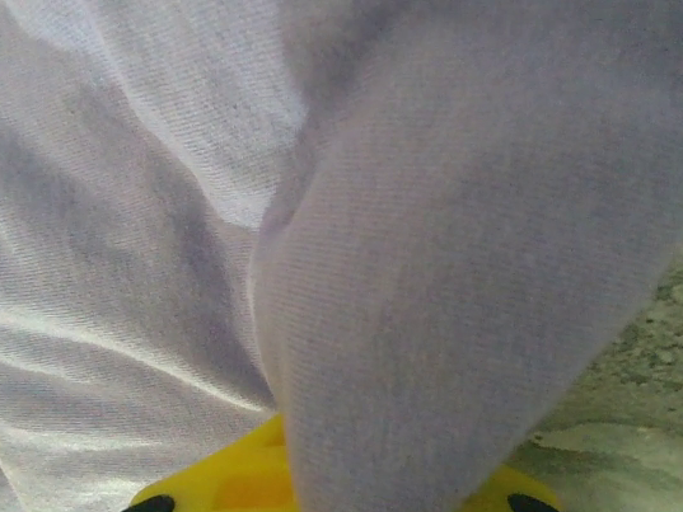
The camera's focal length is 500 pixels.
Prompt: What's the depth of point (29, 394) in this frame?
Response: around 11.3 centimetres

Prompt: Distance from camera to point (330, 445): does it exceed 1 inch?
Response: yes

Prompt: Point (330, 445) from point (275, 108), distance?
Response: around 4.8 centimetres

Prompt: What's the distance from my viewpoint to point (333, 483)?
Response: around 5.9 centimetres

